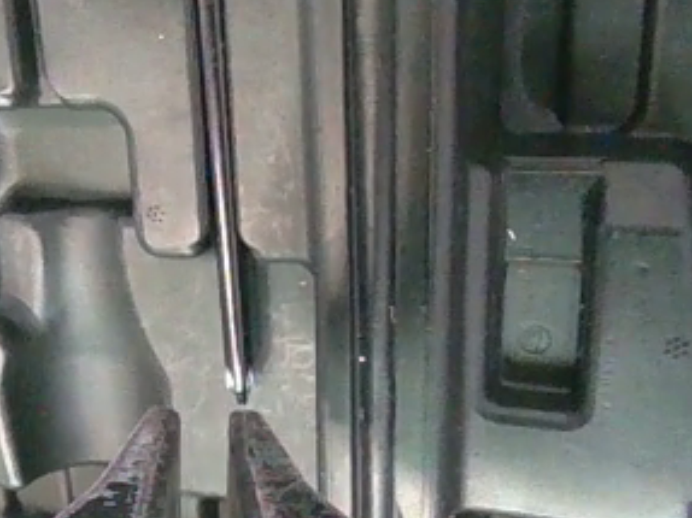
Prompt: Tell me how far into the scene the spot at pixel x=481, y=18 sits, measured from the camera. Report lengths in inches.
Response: Roughly 5.8 inches from the viewpoint.

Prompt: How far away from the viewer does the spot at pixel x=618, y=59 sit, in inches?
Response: Maybe 6.1 inches.

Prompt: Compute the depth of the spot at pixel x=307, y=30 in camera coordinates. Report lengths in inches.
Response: Looks like 6.0 inches.

